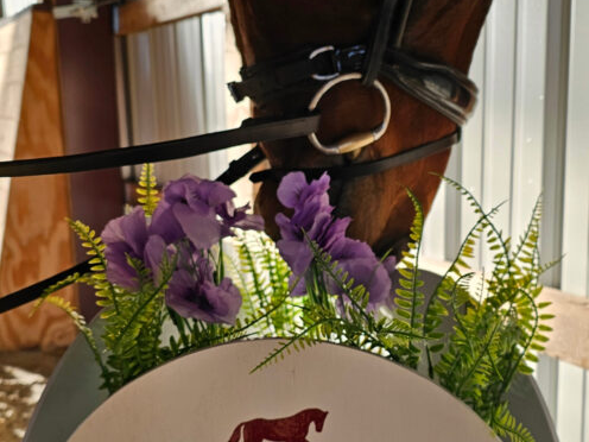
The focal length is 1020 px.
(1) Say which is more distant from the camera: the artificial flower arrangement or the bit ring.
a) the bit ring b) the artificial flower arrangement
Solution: a
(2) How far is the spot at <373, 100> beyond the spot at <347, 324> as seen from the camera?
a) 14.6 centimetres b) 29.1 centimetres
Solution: b
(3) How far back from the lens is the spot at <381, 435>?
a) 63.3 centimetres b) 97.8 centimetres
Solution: a
